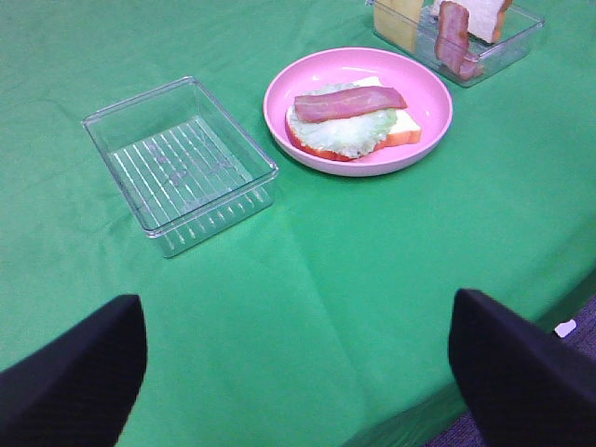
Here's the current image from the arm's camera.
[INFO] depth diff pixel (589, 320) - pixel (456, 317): 99.4 centimetres.
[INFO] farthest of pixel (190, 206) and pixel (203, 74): Pixel (203, 74).
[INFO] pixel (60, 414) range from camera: 8.0 centimetres.
